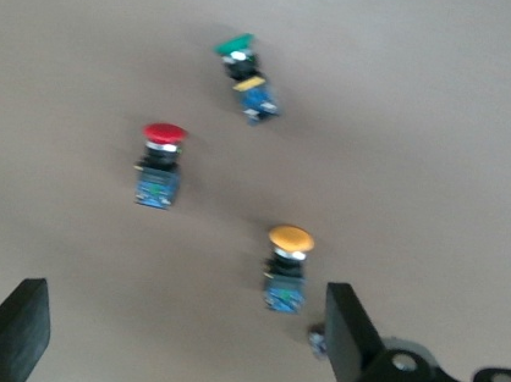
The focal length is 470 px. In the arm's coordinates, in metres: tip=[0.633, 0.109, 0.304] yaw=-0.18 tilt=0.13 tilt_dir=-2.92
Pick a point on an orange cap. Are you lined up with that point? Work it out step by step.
Orange cap: at (290, 241)
Going straight down, the gripper lands at: (246, 132)
Offset right in the image ≈ 0.043 m
Offset up in the image ≈ -0.102 m
Image right, in the arm's axes = (cos(yaw), sin(yaw)) = (cos(-0.18), sin(-0.18)) = (0.984, -0.179)
Image up, in the arm's axes = (-sin(yaw), cos(yaw)) = (0.179, 0.984)
Move = offset right × image right + offset up × image up = 0.043 × (0.984, -0.179) + (-0.102) × (0.179, 0.984) = (0.024, -0.108) m
New position = tip + move = (0.633, 0.109) + (0.024, -0.108) = (0.657, 0.001) m
Distance to move = √(0.024² + (-0.108)²) = 0.111 m
Lined up (within 0.02 m)? 0.111 ≥ 0.02, so no
